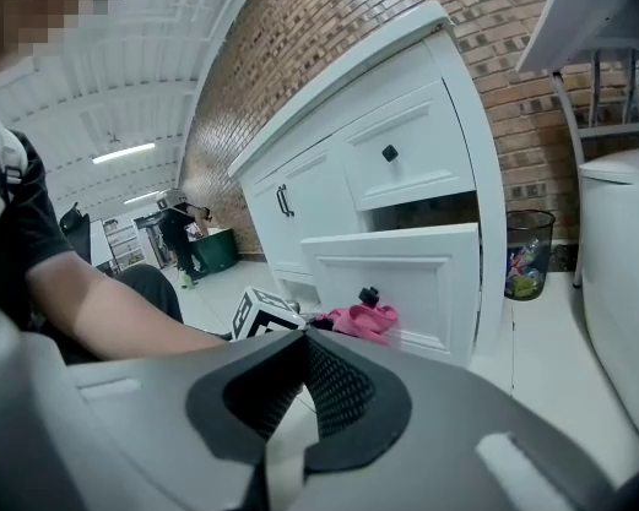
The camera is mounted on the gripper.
(1) Depth reading at the point at column 433, row 188? No need to be exact.
Solution: 1 foot
(2) Depth reading at the point at column 204, row 145? No need to be exact.
Solution: 7 feet
(3) Depth reading at the point at column 158, row 145? No need to be exact.
Solution: 9 feet
(4) Depth reading at the point at column 172, row 155? No need to be exact.
Solution: 11 feet
(5) Depth reading at the point at column 253, row 268? No need to be exact.
Solution: 7 feet
